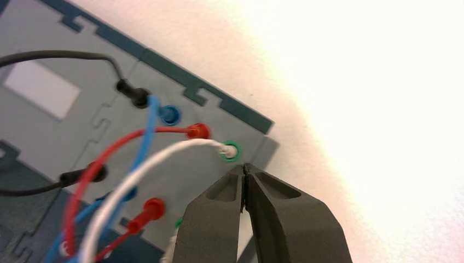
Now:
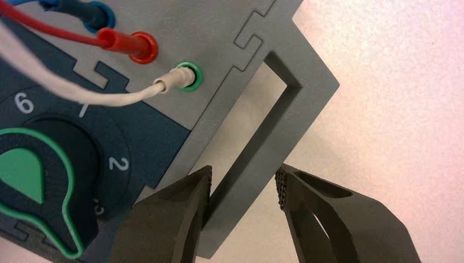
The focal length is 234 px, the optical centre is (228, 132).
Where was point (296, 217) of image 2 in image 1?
on the gripper
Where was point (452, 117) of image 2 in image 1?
out of view
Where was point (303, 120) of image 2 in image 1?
out of view
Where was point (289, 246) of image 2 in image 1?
out of view
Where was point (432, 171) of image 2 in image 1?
out of view
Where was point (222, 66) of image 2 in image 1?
out of view
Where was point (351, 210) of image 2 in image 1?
on the gripper
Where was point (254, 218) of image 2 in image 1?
out of view
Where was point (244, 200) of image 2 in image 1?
out of view
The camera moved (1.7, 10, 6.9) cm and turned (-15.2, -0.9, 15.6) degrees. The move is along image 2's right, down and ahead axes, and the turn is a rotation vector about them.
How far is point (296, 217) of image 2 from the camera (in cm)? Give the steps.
Match in image 1: it moves with the camera, so can't triangulate
Estimated depth ≈ 11.5 cm
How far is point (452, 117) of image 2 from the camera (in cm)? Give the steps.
Match in image 1: out of view, so can't triangulate
Estimated depth ≈ 19.6 cm
